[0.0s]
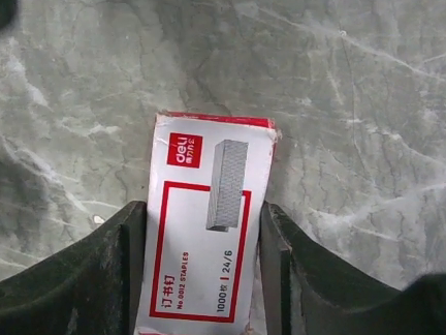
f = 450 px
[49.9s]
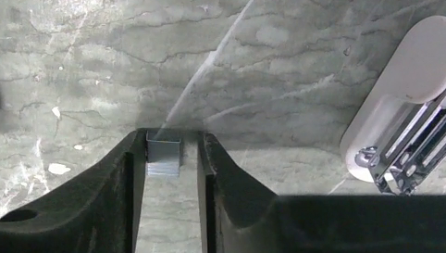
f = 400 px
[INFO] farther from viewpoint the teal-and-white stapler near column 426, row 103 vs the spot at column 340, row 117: The spot at column 340, row 117
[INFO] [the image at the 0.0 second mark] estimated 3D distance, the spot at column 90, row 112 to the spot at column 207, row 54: 1.7 inches
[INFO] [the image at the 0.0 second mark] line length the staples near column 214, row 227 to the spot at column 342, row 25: 3.2 inches
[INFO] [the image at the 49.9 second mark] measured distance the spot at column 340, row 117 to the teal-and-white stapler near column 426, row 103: 1.2 inches
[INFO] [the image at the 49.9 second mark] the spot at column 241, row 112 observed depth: 5.7 inches
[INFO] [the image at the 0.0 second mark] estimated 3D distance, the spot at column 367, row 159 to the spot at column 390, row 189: 0.6 inches
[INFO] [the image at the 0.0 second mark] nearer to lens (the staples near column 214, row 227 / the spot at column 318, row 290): The spot at column 318, row 290
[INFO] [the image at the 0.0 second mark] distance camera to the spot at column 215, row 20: 5.8 inches
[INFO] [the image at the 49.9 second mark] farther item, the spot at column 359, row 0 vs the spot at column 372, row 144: The spot at column 372, row 144
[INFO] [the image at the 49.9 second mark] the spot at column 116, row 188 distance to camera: 3.9 inches
